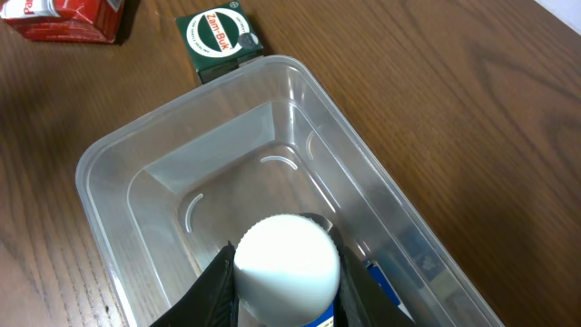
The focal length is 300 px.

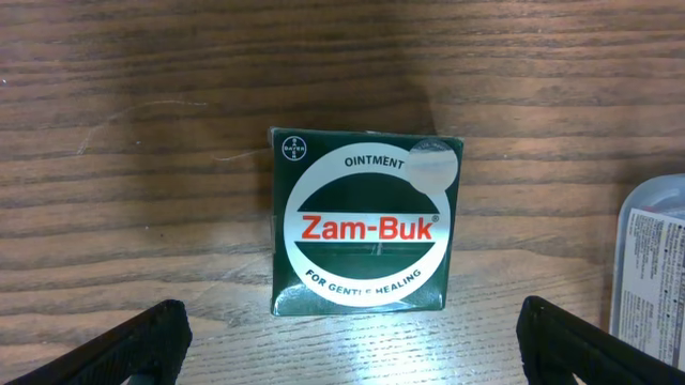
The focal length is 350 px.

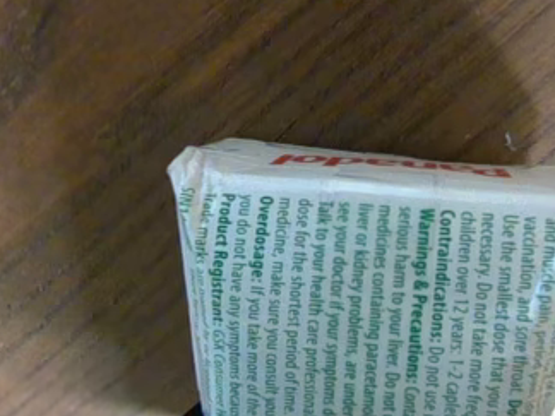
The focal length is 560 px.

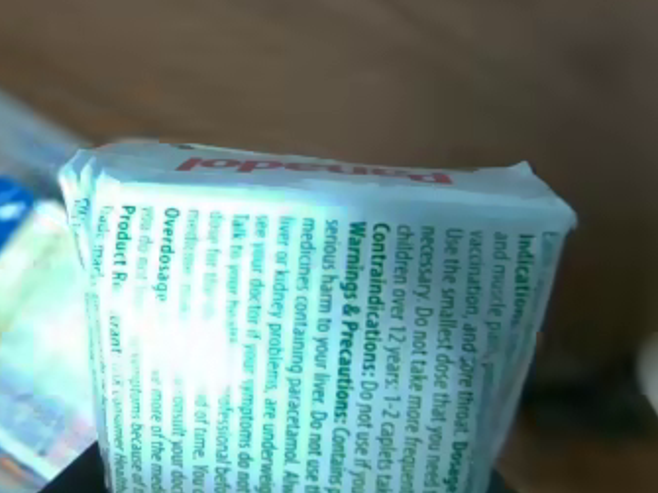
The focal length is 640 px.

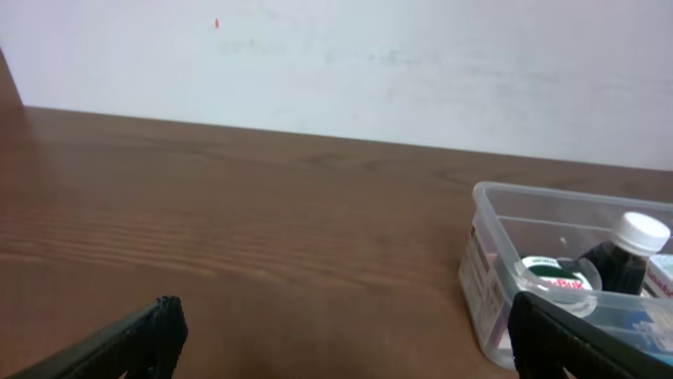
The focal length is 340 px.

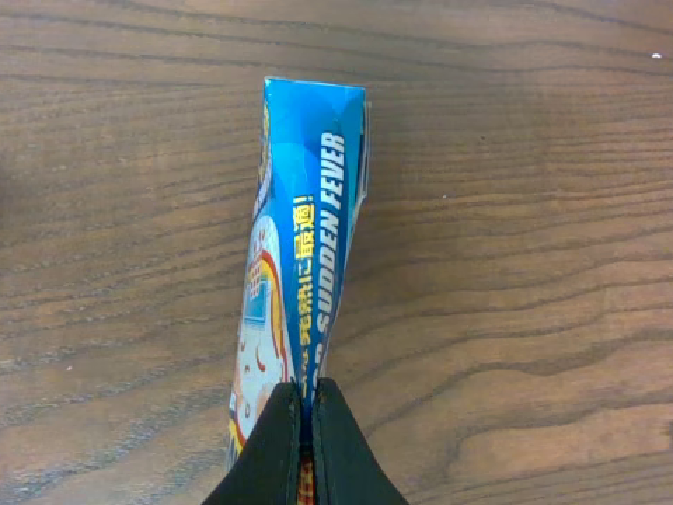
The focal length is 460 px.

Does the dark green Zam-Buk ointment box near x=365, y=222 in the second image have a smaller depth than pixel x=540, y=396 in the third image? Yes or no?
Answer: No.
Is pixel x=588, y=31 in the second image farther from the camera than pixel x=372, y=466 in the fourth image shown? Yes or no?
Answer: Yes.
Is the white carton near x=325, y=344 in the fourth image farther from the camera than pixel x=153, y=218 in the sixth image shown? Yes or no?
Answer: No.
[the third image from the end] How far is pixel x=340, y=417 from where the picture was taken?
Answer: 0.066 meters.
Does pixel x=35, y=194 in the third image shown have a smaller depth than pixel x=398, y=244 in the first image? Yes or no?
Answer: Yes.
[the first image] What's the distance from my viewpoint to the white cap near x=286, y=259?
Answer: 0.074 meters.
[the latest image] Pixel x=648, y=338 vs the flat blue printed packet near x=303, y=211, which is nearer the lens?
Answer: The flat blue printed packet near x=303, y=211.
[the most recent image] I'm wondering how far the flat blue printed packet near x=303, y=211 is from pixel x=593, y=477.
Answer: 0.184 meters.
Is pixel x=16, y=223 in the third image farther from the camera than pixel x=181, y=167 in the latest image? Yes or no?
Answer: No.
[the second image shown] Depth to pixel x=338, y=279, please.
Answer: 0.115 meters.
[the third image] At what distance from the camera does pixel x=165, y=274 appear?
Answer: 0.094 meters.
